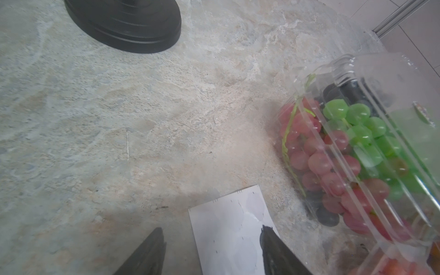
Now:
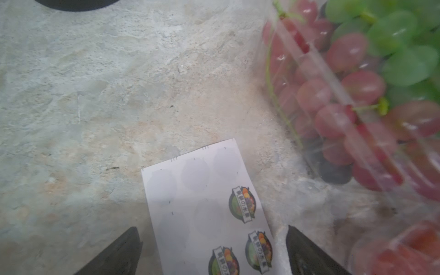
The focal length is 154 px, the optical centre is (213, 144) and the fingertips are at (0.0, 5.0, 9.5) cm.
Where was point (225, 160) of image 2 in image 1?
[254, 203]
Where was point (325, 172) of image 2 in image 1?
[321, 216]
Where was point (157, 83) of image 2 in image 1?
[198, 131]
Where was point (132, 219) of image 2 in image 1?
[182, 260]
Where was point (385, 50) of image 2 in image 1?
[354, 144]
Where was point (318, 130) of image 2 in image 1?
[325, 188]
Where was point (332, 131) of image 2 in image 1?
[337, 191]
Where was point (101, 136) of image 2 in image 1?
[150, 174]
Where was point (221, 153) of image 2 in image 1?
[250, 197]
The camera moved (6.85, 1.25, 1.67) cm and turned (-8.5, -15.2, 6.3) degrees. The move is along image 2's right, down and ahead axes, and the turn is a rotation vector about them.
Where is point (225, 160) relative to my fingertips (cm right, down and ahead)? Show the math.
Match in image 1: (254, 203)
Lens distortion: small
Corrected for the turn = (254, 203) rotated by (8.5, 15.2, -6.3) degrees = (305, 176)
Disparity in x = 305 - 225 = 80 px
Pixels from centre = 305 - 213 = 92 px
Depth = (focal length · move right - pixels from centre · move ahead) / disparity = (154 · 6.85 - 92 · 1.67) / 80 = (1054.9 - 153.64) / 80 = 901.26 / 80 = 11.3 cm
Right of the camera = (x - centre x) · depth / focal length = (225 - 213) · 11.3 / 154 = 0.9 cm
Down from the camera = (y - centre y) · depth / focal length = (160 - 144) · 11.3 / 154 = 1.2 cm
From the fingertips = (right, down, depth) - fingertips = (0.9, 1.2, 11.3) - (0.0, 5.0, 9.5) = (0.9, -3.8, 1.8) cm
Between the fingers? no
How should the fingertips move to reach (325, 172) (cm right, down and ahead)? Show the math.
Match in image 1: (321, 216)
Lens distortion: small
Corrected for the turn = (321, 216) rotated by (8.5, 15.2, -6.3) degrees = (396, 188)
Disparity in x = 396 - 325 = 71 px
Pixels from centre = 396 - 213 = 183 px
Depth = (focal length · move right - pixels from centre · move ahead) / disparity = (154 · 6.85 - 183 · 1.67) / 71 = (1054.9 - 305.61) / 71 = 749.29 / 71 = 10.6 cm
Right of the camera = (x - centre x) · depth / focal length = (325 - 213) · 10.6 / 154 = 7.7 cm
Down from the camera = (y - centre y) · depth / focal length = (172 - 144) · 10.6 / 154 = 1.9 cm
From the fingertips = (right, down, depth) - fingertips = (7.7, 1.9, 10.6) - (0.0, 5.0, 9.5) = (7.7, -3.1, 1.1) cm
Between the fingers? no
